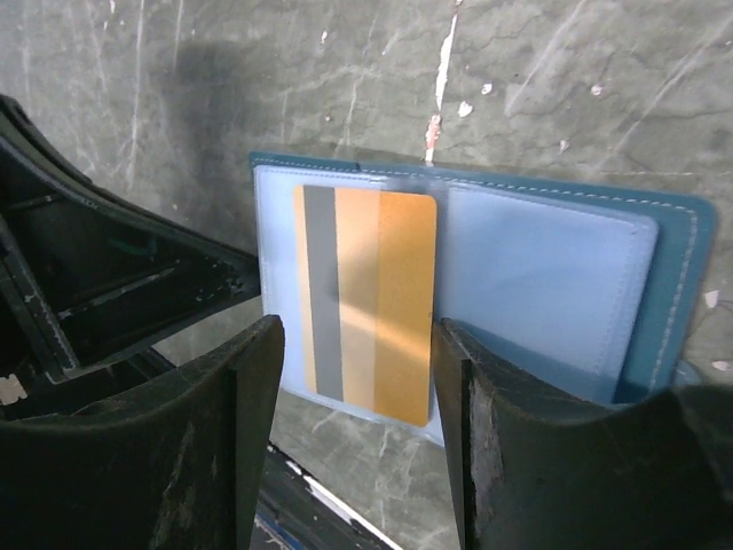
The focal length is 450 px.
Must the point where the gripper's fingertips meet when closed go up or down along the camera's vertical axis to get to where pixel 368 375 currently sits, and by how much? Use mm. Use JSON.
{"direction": "down", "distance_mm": 23}

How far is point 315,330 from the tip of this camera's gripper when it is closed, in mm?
39

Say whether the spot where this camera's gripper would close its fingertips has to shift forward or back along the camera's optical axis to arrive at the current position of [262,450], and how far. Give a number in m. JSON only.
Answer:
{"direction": "back", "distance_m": 0.033}

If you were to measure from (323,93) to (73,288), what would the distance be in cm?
11.3

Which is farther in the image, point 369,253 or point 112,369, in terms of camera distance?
point 112,369

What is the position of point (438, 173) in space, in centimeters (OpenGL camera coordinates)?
(2.0, 3.1, -14.3)

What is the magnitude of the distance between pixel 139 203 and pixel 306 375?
6.23 inches

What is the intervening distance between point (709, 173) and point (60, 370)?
204 millimetres

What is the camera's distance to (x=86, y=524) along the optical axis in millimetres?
50

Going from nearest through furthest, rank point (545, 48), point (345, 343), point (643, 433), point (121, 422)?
point (643, 433), point (121, 422), point (545, 48), point (345, 343)

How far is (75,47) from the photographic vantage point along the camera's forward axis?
25.9cm

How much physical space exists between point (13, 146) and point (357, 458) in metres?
0.181

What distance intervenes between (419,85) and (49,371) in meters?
0.158

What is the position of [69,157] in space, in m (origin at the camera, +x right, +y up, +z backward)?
(-0.211, 0.079, -0.308)

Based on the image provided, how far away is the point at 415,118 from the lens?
0.143 m

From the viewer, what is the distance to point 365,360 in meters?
0.172

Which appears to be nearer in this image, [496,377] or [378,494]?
[496,377]

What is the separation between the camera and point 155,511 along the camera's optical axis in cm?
6.2

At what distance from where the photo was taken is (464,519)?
3.70 inches

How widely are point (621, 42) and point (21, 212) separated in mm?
183

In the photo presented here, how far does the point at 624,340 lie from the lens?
0.121 metres

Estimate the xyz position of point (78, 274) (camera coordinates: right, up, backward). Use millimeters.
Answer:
(-106, -1, -159)

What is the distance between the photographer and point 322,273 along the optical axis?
0.557 ft

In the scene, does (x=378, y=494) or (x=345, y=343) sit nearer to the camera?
(x=345, y=343)

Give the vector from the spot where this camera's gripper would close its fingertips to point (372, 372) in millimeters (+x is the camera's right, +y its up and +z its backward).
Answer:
(2, -22, -23)

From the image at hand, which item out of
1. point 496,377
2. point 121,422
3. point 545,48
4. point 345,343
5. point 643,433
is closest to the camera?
point 643,433

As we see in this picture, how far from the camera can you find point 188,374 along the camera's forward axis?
97 millimetres
